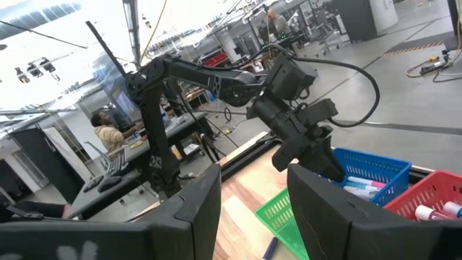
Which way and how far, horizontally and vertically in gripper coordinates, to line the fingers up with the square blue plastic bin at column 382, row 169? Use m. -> It's 0.250 m right and 0.147 m down.
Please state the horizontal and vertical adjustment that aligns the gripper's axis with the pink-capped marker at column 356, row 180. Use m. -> It's 0.226 m right and 0.187 m down.
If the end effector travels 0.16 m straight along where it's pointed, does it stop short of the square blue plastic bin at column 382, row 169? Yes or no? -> Yes.
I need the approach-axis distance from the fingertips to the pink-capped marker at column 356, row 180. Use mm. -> About 285 mm, forward only.
